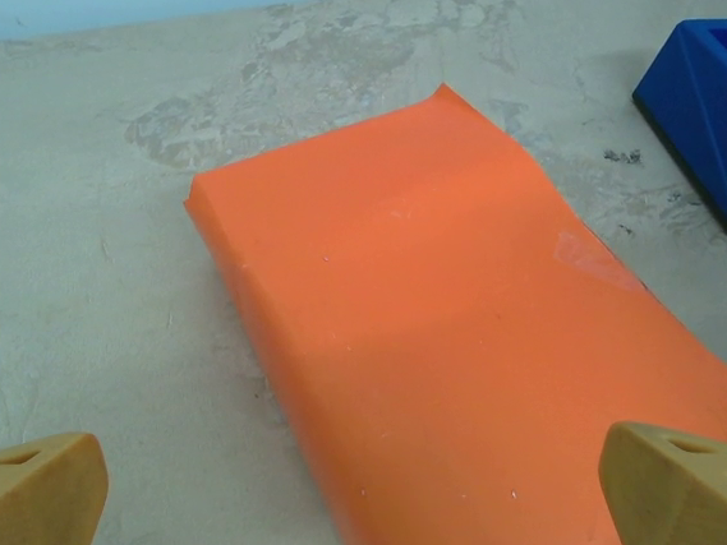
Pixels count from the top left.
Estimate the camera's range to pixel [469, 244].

I'd estimate 0.214 meters.

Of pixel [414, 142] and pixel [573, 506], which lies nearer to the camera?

That would be pixel [573, 506].

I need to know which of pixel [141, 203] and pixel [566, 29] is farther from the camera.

Pixel [566, 29], I'd say.

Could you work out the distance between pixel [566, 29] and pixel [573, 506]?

0.453 meters or so.

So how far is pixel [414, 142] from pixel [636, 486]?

They're about 0.193 meters apart.

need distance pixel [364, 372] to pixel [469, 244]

Straight line: 0.074 meters.

